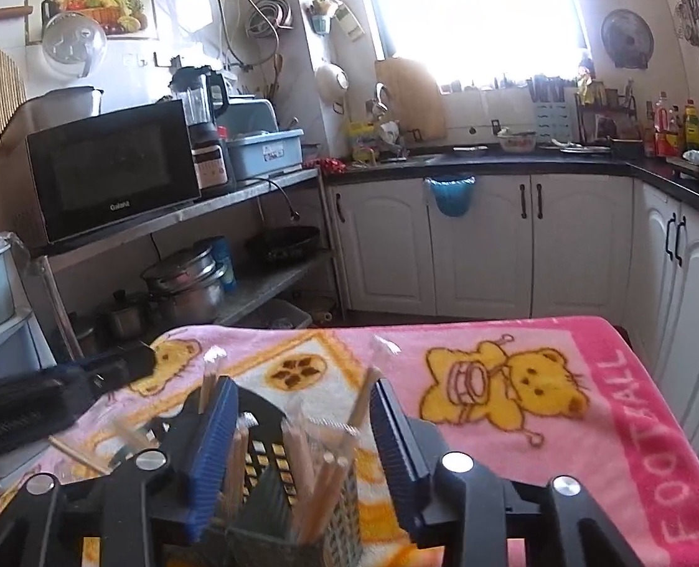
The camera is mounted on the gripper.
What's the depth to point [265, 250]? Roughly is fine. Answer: Approximately 144 centimeters
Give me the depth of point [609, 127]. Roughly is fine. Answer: Approximately 133 centimeters
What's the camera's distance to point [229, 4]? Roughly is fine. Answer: Approximately 143 centimeters
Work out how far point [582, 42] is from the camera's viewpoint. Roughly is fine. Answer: Approximately 136 centimeters
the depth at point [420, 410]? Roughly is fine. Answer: Approximately 42 centimeters
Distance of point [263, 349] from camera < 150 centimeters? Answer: Yes
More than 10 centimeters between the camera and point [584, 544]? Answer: No
